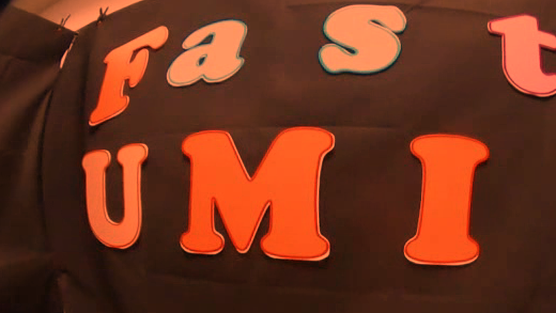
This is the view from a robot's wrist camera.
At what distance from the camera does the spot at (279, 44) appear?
roughly 78.4cm
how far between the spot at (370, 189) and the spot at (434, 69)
roughly 32.9cm
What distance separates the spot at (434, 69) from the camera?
roughly 67.2cm
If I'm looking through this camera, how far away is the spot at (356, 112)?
roughly 69.6cm
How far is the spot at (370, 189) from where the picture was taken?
roughly 65.8cm
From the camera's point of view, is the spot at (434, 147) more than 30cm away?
yes
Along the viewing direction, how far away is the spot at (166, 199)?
roughly 79.0cm
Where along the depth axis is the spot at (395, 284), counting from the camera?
roughly 60.9cm
